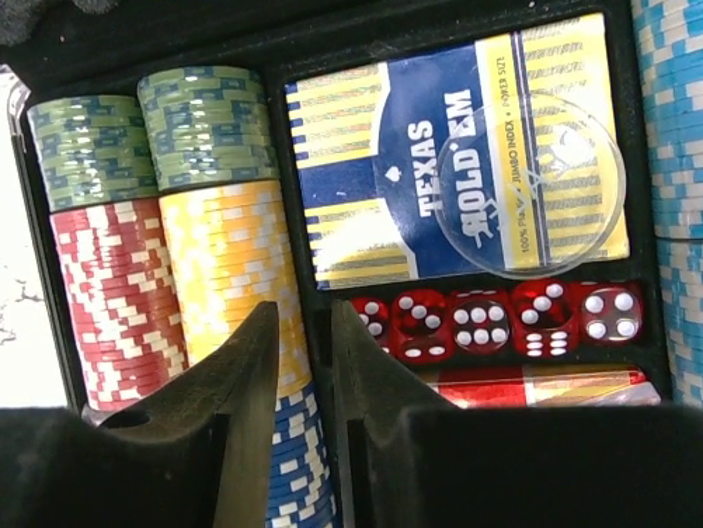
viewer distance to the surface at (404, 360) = 0.174 meters
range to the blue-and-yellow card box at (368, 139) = 0.164 meters
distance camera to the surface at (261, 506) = 0.114 meters
